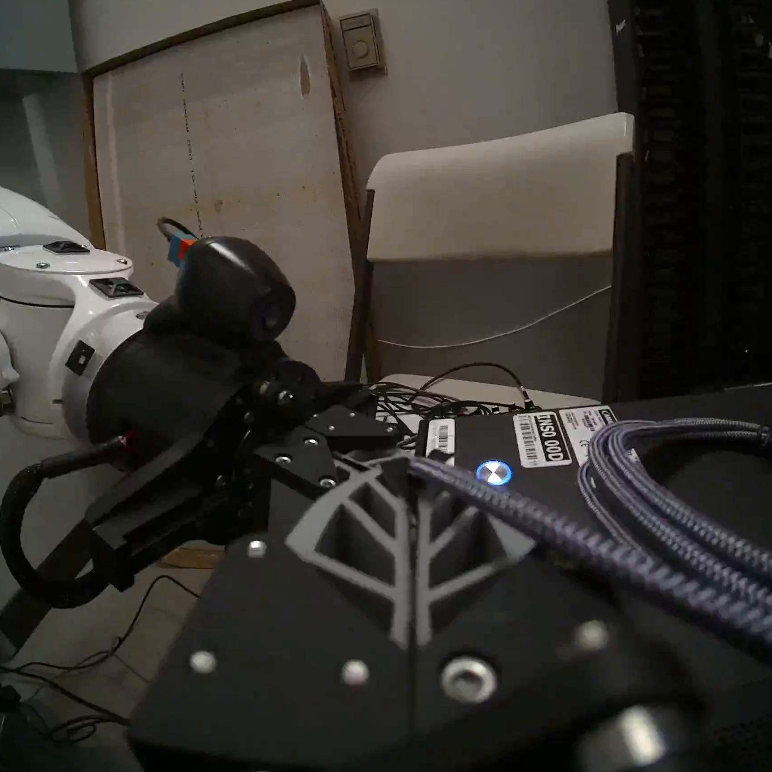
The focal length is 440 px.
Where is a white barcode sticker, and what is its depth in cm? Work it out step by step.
Location: (541, 441)
Edges: (517, 443), (564, 435)
Size in the image = √((564 - 517)² + (443 - 435)²) = 48 px
Real size ≈ 2.7 cm
Distance = focal length · real size / size in the image = 440 · 2.7 / 48 = 24.8 cm
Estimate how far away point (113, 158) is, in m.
0.947
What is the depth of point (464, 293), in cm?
108.5
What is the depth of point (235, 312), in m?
0.157
